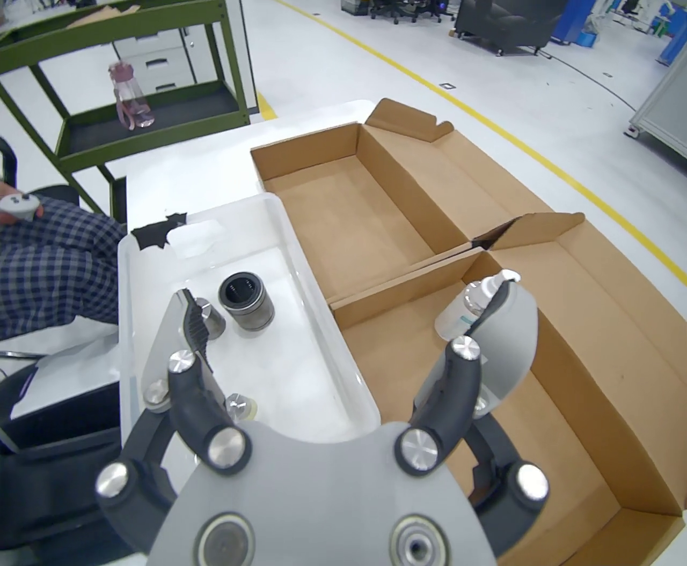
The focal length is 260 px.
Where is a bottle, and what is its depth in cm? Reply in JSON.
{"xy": [134, 112], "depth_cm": 88.7}
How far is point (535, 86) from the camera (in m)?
2.299
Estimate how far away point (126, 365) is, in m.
0.224
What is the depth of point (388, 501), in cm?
4.9
